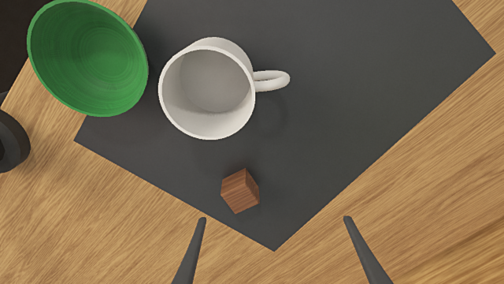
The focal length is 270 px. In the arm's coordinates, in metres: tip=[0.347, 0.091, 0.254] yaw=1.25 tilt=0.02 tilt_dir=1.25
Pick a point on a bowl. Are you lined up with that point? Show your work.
Bowl: pixel (87, 57)
Where the gripper would land: (260, 109)
Offset right in the image ≈ -0.193 m
Offset up in the image ≈ 0.069 m
Image right, in the arm's axes = (cos(yaw), sin(yaw)) = (cos(1.25), sin(1.25)) = (0.315, 0.949)
Image up, in the arm's axes = (-sin(yaw), cos(yaw)) = (-0.949, 0.315)
Move = offset right * image right + offset up * image up = -0.193 * (0.315, 0.949) + 0.069 * (-0.949, 0.315) = (-0.126, -0.161) m
Goal = tip + move = (0.347, 0.091) + (-0.126, -0.161) = (0.221, -0.070) m
Distance to move = sqrt((-0.126)^2 + (-0.161)^2) = 0.204 m
Lined up (within 0.02 m)? 0.204 >= 0.02, so no
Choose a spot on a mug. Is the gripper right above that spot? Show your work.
Mug: pixel (213, 88)
Where the gripper would land: (260, 109)
Offset right in the image ≈ -0.056 m
Offset up in the image ≈ 0.029 m
Image right, in the arm's axes = (cos(yaw), sin(yaw)) = (cos(1.25), sin(1.25)) = (0.315, 0.949)
Image up, in the arm's axes = (-sin(yaw), cos(yaw)) = (-0.949, 0.315)
Move = offset right * image right + offset up * image up = -0.056 * (0.315, 0.949) + 0.029 * (-0.949, 0.315) = (-0.045, -0.044) m
Goal = tip + move = (0.347, 0.091) + (-0.045, -0.044) = (0.302, 0.047) m
Distance to move = sqrt((-0.045)^2 + (-0.044)^2) = 0.063 m
Lined up (within 0.02 m)? 0.063 >= 0.02, so no
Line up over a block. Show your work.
Block: pixel (240, 191)
Where the gripper would land: (260, 109)
Offset right in the image ≈ -0.028 m
Offset up in the image ≈ -0.097 m
Image right, in the arm's axes = (cos(yaw), sin(yaw)) = (cos(1.25), sin(1.25)) = (0.315, 0.949)
Image up, in the arm's axes = (-sin(yaw), cos(yaw)) = (-0.949, 0.315)
Move = offset right * image right + offset up * image up = -0.028 * (0.315, 0.949) + (-0.097) * (-0.949, 0.315) = (0.083, -0.057) m
Goal = tip + move = (0.347, 0.091) + (0.083, -0.057) = (0.430, 0.034) m
Distance to move = sqrt(0.083^2 + (-0.057)^2) = 0.101 m
Lined up before the move (within 0.02 m)? 0.101 >= 0.02, so no
